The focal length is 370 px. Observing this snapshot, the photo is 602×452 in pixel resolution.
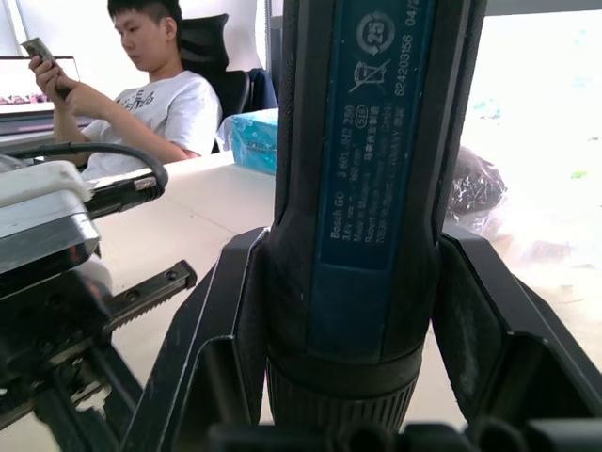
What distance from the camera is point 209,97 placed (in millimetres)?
1089

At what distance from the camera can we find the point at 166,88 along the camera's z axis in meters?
1.094

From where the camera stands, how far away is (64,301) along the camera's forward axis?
0.139 metres

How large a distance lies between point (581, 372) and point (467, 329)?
0.018m

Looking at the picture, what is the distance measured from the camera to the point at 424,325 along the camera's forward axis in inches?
3.07

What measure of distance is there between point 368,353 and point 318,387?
1.4 cm

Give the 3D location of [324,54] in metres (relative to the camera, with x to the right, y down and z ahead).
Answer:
(0.004, -0.028, 0.060)

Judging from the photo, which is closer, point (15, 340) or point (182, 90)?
point (15, 340)

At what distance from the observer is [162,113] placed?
3.441ft

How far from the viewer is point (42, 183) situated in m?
0.102

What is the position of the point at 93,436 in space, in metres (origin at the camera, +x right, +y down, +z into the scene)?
(-0.069, 0.071, 0.122)

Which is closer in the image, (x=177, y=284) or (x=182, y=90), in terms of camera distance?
(x=177, y=284)

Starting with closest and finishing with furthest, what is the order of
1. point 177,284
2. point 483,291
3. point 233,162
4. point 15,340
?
point 483,291 < point 15,340 < point 177,284 < point 233,162

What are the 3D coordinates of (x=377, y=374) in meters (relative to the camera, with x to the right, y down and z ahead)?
(0.016, 0.032, 0.077)

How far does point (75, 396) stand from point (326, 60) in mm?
158

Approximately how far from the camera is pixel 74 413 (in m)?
0.126

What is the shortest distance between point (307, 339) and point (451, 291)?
31mm

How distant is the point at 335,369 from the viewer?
7.7 centimetres

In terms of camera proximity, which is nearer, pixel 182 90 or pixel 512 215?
pixel 512 215

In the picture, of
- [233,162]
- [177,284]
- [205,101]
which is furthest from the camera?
[205,101]

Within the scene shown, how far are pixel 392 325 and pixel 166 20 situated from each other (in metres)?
1.285

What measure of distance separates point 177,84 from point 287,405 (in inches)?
46.06

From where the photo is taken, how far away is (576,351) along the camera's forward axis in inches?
2.21
